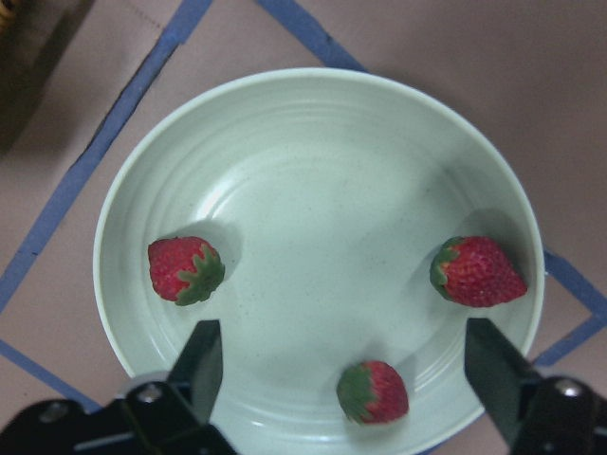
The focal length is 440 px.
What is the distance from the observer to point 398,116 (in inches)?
6.84

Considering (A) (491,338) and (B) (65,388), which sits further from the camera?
(B) (65,388)

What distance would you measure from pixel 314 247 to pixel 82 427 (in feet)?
0.42

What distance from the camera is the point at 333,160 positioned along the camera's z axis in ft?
0.63

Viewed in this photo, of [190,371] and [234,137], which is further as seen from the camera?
[234,137]

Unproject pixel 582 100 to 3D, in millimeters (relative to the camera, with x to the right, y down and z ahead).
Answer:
(112, -52, 183)

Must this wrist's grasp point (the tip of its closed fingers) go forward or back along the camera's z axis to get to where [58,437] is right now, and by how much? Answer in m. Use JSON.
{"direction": "back", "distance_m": 0.068}

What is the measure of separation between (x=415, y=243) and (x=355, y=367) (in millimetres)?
70

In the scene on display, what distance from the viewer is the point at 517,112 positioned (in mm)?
186

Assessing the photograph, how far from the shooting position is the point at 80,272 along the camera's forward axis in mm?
227

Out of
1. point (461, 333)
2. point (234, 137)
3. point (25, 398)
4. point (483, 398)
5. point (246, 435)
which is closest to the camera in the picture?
point (483, 398)

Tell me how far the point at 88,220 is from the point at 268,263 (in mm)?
91

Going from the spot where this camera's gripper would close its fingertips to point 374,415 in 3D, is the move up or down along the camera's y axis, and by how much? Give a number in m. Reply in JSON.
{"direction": "down", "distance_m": 0.051}

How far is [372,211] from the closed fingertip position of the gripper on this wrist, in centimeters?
6.3

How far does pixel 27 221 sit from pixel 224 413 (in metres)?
0.14

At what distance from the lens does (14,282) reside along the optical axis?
0.762 feet

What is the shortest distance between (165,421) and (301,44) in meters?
0.15

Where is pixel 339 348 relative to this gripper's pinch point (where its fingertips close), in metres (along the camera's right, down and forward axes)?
(0.003, 0.024, 0.067)

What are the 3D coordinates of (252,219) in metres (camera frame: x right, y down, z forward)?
(-0.027, -0.003, 0.205)

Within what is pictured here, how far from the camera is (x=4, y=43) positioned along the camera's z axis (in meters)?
0.19

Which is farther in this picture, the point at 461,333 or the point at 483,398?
the point at 461,333

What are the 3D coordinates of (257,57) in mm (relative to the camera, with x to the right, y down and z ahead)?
(-22, -70, 185)

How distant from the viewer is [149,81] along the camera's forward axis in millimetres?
191

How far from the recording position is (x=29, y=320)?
0.24m

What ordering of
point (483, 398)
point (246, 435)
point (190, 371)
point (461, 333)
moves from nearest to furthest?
point (190, 371)
point (483, 398)
point (461, 333)
point (246, 435)

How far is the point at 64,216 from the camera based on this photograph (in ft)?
0.71

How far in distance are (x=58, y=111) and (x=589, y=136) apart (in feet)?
0.76
